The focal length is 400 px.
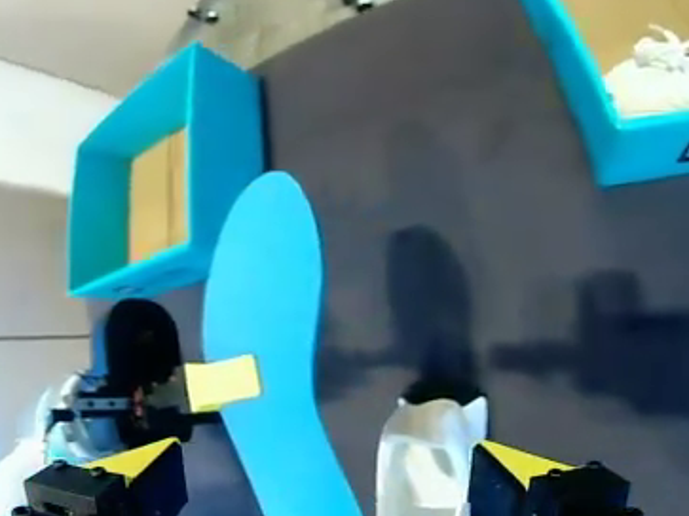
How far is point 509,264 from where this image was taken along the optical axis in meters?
0.381

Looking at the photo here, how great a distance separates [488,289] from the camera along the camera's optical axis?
0.389 m

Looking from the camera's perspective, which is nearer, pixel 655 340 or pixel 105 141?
pixel 655 340

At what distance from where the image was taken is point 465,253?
406 millimetres

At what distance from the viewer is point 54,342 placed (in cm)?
151.2

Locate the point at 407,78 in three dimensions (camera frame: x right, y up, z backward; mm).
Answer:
(79, 226, -463)

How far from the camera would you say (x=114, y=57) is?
1.730m

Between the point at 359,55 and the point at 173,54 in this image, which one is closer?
the point at 359,55

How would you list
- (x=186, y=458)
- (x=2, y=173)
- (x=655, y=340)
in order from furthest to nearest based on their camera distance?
(x=2, y=173), (x=186, y=458), (x=655, y=340)

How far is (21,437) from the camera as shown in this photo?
4.195 ft

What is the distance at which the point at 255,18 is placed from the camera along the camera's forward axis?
177.0cm

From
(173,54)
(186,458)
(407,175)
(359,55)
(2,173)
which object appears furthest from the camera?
(173,54)

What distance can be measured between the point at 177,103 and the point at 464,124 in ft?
1.472

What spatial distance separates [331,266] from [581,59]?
355mm

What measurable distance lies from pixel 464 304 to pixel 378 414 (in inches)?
6.23

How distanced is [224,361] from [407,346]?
262 millimetres

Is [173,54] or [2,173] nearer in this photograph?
[2,173]

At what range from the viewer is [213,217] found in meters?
0.443

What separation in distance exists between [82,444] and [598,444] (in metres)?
0.477

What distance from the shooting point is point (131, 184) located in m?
0.729

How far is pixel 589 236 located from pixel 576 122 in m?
0.124

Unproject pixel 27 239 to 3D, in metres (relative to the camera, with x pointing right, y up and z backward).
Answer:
(-1.311, 0.117, -1.283)

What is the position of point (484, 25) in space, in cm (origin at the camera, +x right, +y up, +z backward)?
(17.6, 29.6, -41.9)
